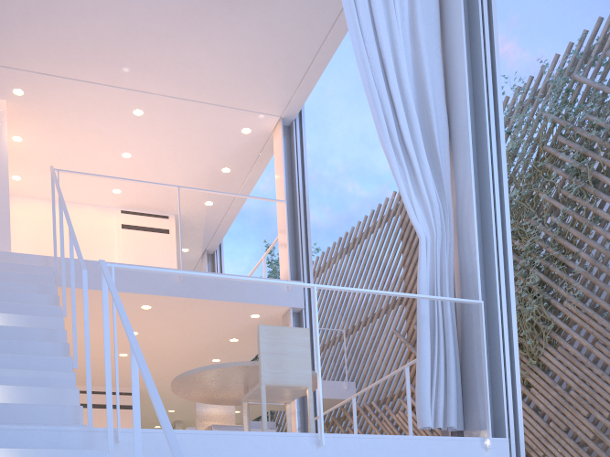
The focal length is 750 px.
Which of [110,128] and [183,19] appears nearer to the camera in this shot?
[183,19]

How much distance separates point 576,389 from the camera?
15.3ft

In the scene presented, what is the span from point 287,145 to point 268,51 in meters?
0.68

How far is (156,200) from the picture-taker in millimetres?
6006

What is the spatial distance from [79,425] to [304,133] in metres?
3.05

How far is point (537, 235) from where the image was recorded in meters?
5.33

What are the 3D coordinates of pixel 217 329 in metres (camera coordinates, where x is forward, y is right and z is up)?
(4.99, -0.56, -0.60)

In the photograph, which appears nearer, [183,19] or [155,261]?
[183,19]

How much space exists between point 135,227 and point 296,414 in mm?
2251

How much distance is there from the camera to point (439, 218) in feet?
10.2

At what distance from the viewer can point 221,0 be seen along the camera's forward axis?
4383 millimetres

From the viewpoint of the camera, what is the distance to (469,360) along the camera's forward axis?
2882mm

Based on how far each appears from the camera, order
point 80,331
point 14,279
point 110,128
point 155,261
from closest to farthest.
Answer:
point 14,279
point 80,331
point 110,128
point 155,261

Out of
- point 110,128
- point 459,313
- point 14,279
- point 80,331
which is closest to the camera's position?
point 459,313

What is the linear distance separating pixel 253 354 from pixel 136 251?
1201mm

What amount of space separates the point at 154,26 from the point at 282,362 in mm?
2387

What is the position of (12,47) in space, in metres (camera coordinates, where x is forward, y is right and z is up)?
(4.55, -1.52, 0.86)

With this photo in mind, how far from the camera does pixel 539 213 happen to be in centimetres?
543

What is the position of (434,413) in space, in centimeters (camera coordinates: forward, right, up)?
(280, 49, -65)

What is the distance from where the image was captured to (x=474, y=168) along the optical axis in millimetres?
3216

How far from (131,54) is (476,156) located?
2.20 m

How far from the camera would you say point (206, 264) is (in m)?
6.72

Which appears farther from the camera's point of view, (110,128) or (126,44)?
(110,128)
